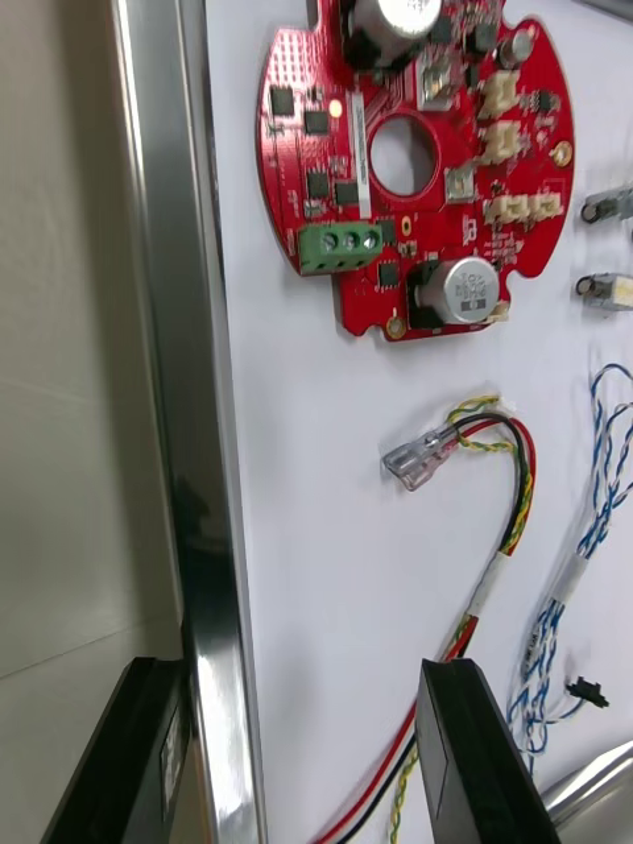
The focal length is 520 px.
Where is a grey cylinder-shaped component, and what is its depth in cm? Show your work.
Pixel: (467, 292)
Opposite edges: (416, 290), (499, 290)
Apparent span = 499 - 416 = 83 px
True span ≈ 2.0 cm
Depth = focal length * true span / apparent span = 520 * 2.0 / 83 = 12.5 cm
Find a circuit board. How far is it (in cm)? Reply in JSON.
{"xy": [504, 162], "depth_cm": 13.7}
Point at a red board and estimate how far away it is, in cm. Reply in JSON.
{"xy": [315, 69], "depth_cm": 11.9}
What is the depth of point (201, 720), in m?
0.103
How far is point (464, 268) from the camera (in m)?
0.122
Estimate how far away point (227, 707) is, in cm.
10.5
